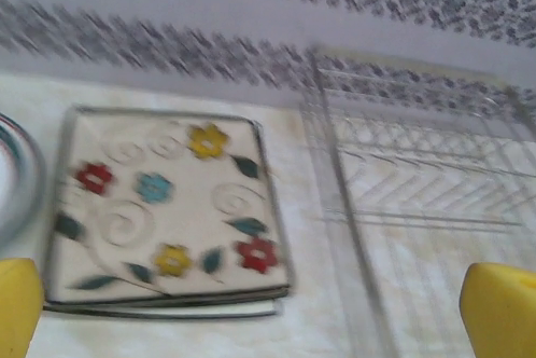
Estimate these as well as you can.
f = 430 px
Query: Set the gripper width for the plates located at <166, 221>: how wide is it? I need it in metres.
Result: 0.220 m
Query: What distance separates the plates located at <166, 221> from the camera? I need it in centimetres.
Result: 40.8 cm
